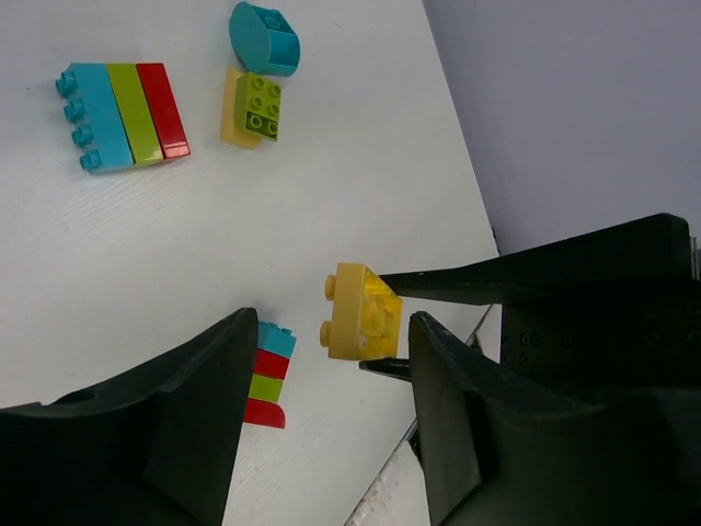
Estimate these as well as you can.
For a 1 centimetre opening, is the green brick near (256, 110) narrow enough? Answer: no
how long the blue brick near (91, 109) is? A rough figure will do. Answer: Approximately 6 centimetres.
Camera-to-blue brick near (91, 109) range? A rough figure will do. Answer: Around 26 centimetres.
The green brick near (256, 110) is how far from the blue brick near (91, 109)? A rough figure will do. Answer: Just about 12 centimetres.
